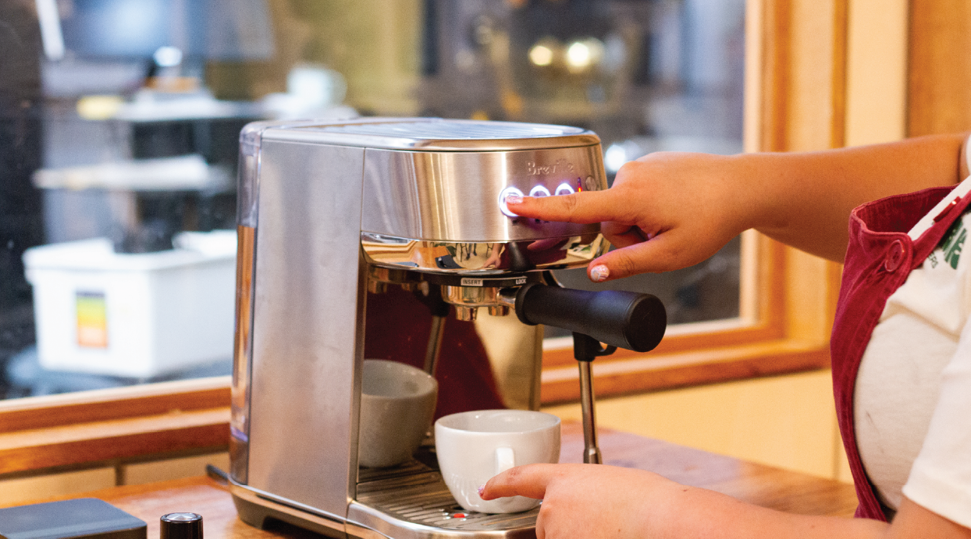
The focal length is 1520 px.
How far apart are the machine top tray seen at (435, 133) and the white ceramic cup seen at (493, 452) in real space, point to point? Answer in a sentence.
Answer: The actual distance between the machine top tray seen at (435, 133) and the white ceramic cup seen at (493, 452) is close to 0.24 m.
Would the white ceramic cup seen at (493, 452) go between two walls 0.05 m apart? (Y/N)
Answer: N
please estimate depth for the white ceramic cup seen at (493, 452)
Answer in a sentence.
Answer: The white ceramic cup seen at (493, 452) sits 1.09 m from the camera.
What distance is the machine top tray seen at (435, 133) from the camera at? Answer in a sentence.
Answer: The machine top tray seen at (435, 133) has a depth from the camera of 1.11 m.
